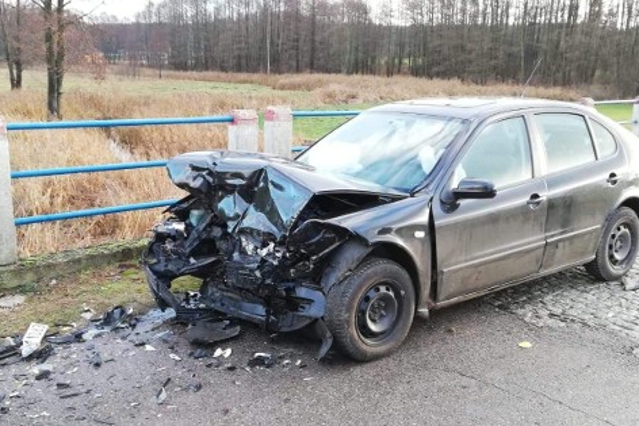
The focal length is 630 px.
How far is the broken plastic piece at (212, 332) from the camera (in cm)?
453.1
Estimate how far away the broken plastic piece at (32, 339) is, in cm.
445.5
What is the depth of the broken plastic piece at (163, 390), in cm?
375.6
